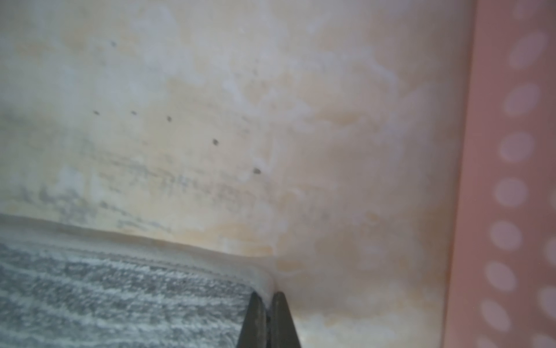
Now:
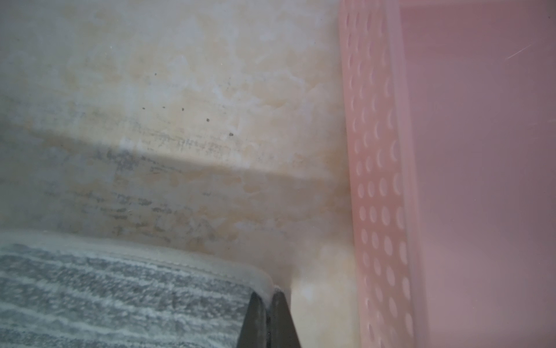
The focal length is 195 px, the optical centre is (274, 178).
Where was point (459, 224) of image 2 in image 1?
out of view
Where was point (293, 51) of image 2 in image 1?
[382, 12]
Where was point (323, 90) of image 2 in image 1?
[431, 97]
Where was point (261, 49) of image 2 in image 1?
[319, 2]
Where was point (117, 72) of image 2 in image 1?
[38, 35]
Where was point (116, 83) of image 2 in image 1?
[40, 59]
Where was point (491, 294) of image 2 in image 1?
out of view
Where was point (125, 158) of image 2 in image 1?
[72, 202]
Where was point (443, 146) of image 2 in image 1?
out of view
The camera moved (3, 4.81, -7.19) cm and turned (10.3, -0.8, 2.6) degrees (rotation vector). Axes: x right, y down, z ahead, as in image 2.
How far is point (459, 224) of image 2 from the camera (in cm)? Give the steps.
Match in image 1: out of view, so can't triangulate
Depth ≈ 14.5 cm
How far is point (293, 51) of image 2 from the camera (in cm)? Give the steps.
Match in image 1: (382, 12)
Lens distortion: small, but non-square pixels can throw off triangulation
Depth ≈ 16.8 cm
